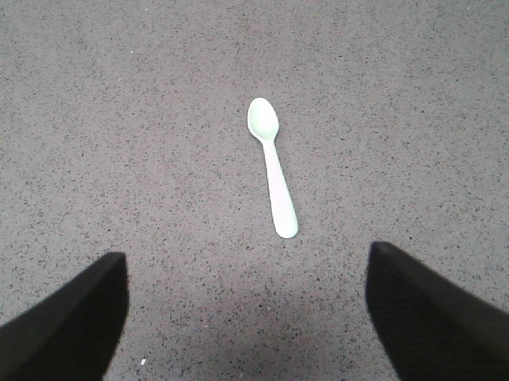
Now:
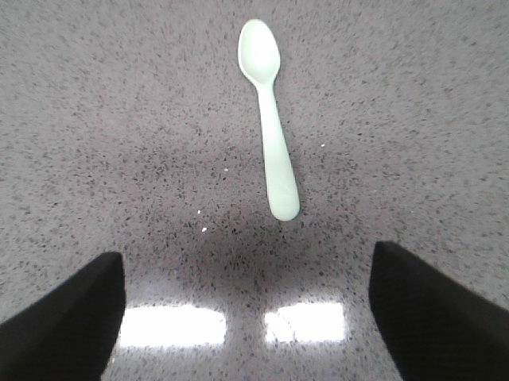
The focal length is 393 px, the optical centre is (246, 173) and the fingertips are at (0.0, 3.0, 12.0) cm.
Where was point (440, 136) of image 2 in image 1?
[403, 176]
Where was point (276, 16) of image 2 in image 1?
[274, 96]
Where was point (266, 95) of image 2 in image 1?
[269, 147]
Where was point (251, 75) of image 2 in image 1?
[258, 134]
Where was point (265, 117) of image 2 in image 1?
[269, 162]
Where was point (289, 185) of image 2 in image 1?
[290, 210]
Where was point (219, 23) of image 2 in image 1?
[233, 102]
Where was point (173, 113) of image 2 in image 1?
[200, 162]
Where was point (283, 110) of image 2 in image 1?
[282, 159]
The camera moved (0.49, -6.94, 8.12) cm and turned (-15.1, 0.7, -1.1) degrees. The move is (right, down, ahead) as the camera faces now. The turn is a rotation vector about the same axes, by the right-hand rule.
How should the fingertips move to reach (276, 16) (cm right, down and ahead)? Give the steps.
In image 1: (274, 96)
Lens distortion: small
With the camera's turn undone = (274, 96) rotated by (15.1, -0.7, 1.1) degrees = (274, -20)
Parallax in y = -20 - 16 = -36 px
Pixels from centre = -20 - 173 = -193 px
Depth = (focal length · move down - pixels from centre · move ahead) / parallax = (393 · (-6.94) - (-193) · 8.12) / (-36) = (-2727.42 - (-1567.16)) / (-36) = -1160.26 / (-36) = 32.2 cm
Right of the camera = (x - centre x) · depth / focal length = (276 - 246) · 32.2 / 393 = 2.5 cm
Down from the camera = (y - centre y) · depth / focal length = (16 - 173) · 32.2 / 393 = -12.9 cm
From the fingertips = (right, down, depth) - fingertips = (2.5, -12.9, 32.2) - (0.0, 3.0, 12.0) = (2.5, -15.9, 20.2) cm
Would the fingertips close on that exact spot? no
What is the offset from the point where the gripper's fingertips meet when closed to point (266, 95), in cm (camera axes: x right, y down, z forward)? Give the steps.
In image 1: (269, 147)
Lens distortion: small
With the camera's turn undone = (269, 147) rotated by (15.1, -0.7, 1.1) degrees = (267, 39)
Parallax in y = 39 - 95 = -56 px
Pixels from centre = 39 - 173 = -134 px
Depth = (focal length · move down - pixels from centre · move ahead) / parallax = (393 · (-6.94) - (-134) · 8.12) / (-56) = (-2727.42 - (-1088.08)) / (-56) = -1639.34 / (-56) = 29.3 cm
Right of the camera = (x - centre x) · depth / focal length = (266 - 246) · 29.3 / 393 = 1.5 cm
Down from the camera = (y - centre y) · depth / focal length = (95 - 173) · 29.3 / 393 = -5.8 cm
From the fingertips = (right, down, depth) - fingertips = (1.5, -5.8, 29.3) - (0.0, 3.0, 12.0) = (1.5, -8.8, 17.3) cm
Would the fingertips close on that exact spot? no
